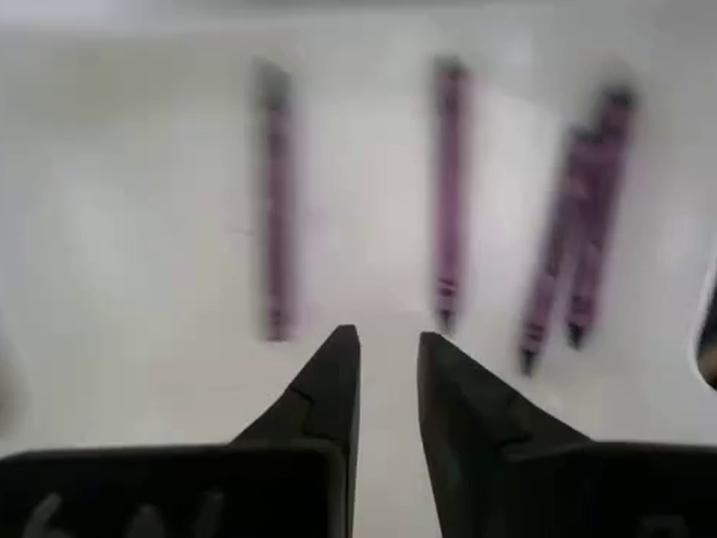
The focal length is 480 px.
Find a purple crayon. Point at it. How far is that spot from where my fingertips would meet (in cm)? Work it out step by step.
Where the fingertips would meet: pixel (390, 351), depth ≈ 10.9 cm
Purple crayon: pixel (450, 69), depth ≈ 13.7 cm
Ahead = object depth - fingertip depth = 13.7 - 10.9 = 2.8 cm
Right of the fingertips ≈ 2.0 cm
Down from the fingertips ≈ -7.6 cm
Straight-line distance = sqrt(ahead^2 + right^2 + down^2) = sqrt(2.8^2 + 2.0^2 + (-7.6)^2) = 8.3 cm
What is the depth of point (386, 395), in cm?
18.4
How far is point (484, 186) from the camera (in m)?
0.151
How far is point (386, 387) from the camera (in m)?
0.182
